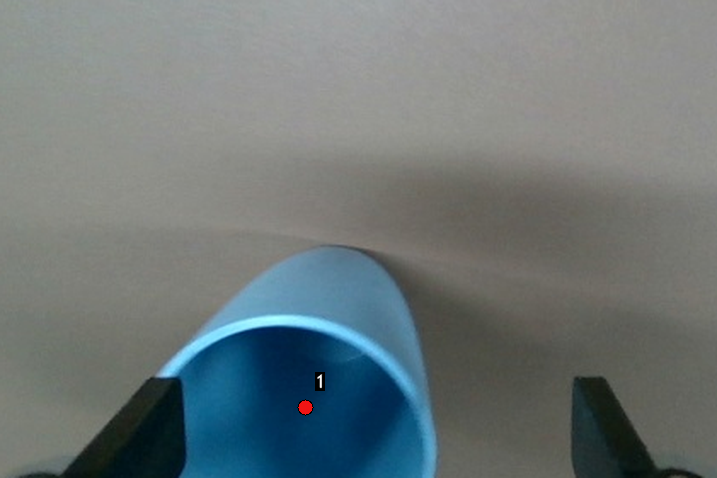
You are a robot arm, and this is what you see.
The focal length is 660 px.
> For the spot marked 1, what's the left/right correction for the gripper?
Left by 0.034 meters.
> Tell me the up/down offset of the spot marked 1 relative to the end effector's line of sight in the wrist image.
Down by 0.047 meters.
